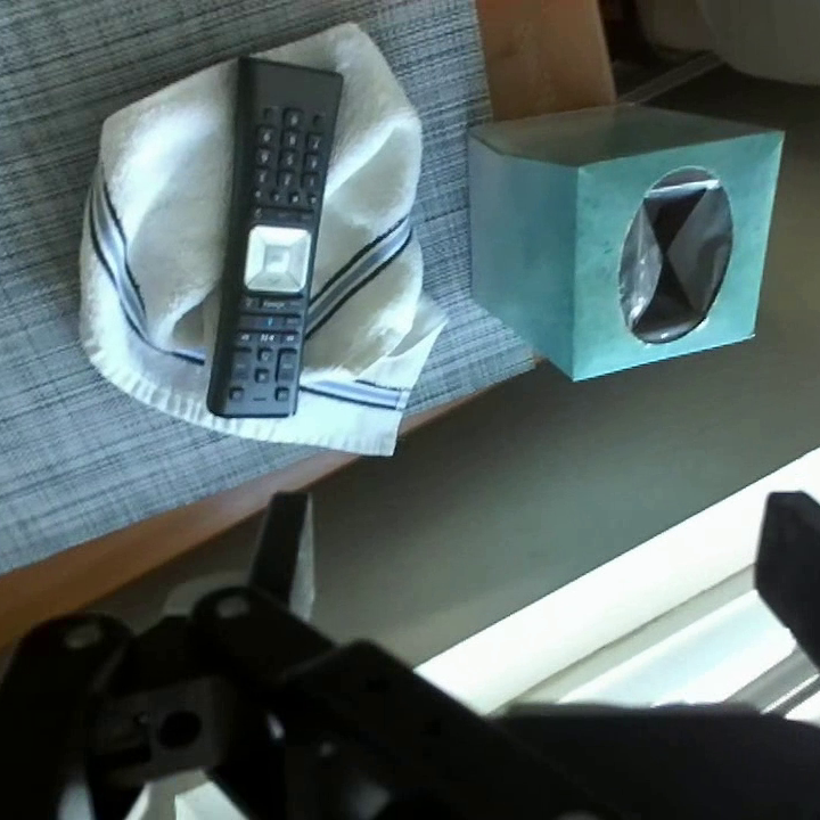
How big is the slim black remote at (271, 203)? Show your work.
True span ~ 18.8 cm
Opposite edges: (242, 417), (291, 65)
Span in the image = sqrt((291 - 242)**2 + (417 - 65)**2) = 355 px
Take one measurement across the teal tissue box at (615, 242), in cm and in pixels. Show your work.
True span ~ 16.3 cm
Opposite edges: (472, 242), (765, 242)
Span in the image = 765 - 472 = 293 px
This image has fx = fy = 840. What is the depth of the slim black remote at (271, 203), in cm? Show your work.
Depth = focal length * true span / span in the image = 840 * 18.8 / 355 = 44.5 cm
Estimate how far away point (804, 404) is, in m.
0.57
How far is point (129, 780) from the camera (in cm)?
11.1
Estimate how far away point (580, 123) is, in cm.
46.9
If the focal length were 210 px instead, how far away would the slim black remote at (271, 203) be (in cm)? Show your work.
Depth = focal length * true span / span in the image = 210 * 18.8 / 355 = 11.1 cm
